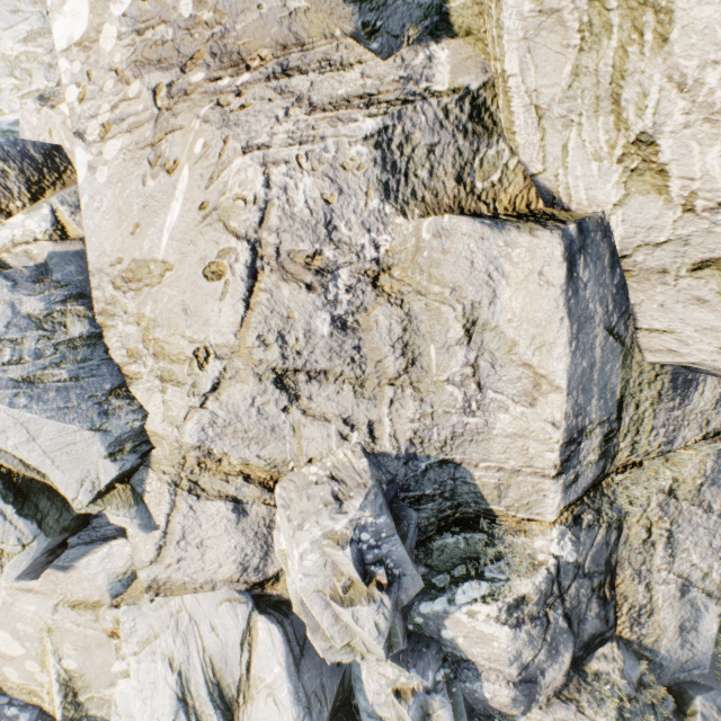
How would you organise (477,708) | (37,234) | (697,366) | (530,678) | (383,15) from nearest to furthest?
(383,15) → (697,366) → (37,234) → (530,678) → (477,708)

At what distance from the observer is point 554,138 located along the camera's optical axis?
17.1 ft

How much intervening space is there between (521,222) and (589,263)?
1.20 m

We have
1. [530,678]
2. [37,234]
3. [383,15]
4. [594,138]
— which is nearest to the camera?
[594,138]

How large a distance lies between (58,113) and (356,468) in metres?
8.94

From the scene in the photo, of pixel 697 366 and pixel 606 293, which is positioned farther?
pixel 697 366

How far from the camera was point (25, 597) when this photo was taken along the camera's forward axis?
8.04 m

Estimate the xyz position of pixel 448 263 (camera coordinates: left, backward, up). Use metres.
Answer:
(-1.41, -5.74, 1.55)

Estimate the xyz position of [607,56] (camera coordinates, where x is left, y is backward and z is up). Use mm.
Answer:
(-2918, -4254, 3583)

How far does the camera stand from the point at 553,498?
6.65 meters

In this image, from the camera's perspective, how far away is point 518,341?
19.3 feet

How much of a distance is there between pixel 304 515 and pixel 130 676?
220 inches

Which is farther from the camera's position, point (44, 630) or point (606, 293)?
point (44, 630)

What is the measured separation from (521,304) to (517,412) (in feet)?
6.15

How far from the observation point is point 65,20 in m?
6.53

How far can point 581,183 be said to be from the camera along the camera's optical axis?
210 inches

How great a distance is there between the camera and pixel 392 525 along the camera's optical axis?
6.01 meters

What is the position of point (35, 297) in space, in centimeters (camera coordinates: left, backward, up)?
(618, -686, 119)

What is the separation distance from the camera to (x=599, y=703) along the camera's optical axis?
318 inches

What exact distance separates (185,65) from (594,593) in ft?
43.3

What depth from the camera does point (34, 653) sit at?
837cm

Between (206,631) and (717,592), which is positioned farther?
(717,592)

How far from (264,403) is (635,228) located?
6.52 m
